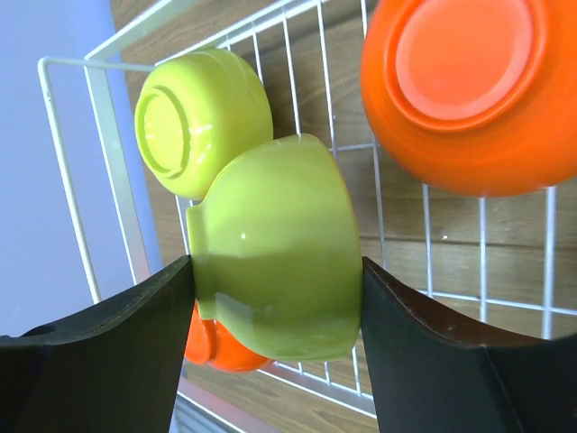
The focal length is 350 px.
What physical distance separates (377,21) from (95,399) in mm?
145

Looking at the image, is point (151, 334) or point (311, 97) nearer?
point (151, 334)

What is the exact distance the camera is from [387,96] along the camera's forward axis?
130 millimetres

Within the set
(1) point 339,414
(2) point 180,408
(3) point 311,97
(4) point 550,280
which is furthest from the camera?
(2) point 180,408

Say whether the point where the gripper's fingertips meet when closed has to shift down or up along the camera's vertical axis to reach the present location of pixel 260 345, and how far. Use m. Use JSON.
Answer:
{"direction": "down", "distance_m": 0.029}

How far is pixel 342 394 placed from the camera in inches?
9.91

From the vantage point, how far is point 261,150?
0.15 meters

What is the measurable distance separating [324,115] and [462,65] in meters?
0.16

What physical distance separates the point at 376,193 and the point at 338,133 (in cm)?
5.1

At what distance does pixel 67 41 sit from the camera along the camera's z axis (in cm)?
41.8

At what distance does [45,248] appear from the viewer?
41.7 cm

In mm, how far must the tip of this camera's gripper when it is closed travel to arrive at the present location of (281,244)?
28

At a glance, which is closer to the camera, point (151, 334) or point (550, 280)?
point (151, 334)

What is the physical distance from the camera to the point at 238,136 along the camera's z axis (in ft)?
0.73

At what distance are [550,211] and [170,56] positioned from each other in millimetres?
351

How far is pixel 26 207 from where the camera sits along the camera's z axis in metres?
0.40

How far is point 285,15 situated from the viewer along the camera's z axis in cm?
21.0

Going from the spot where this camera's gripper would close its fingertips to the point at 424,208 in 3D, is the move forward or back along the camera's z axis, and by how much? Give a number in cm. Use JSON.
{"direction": "forward", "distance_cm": 8.1}

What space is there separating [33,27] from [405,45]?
45.6 centimetres

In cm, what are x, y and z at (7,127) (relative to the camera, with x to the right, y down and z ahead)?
(-31.1, -10.2, 38.3)

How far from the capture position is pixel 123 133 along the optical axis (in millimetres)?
469

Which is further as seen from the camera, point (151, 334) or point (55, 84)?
point (55, 84)

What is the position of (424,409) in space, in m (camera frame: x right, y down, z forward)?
(0.028, 0.039, 0.072)

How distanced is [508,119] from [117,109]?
475mm

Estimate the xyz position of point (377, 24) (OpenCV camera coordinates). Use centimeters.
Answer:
(3.2, -7.3, 13.0)

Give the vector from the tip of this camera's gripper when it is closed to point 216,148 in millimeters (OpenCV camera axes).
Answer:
(-39, -63, 69)

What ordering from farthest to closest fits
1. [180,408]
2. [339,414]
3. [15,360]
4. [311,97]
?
[180,408] > [339,414] > [311,97] > [15,360]
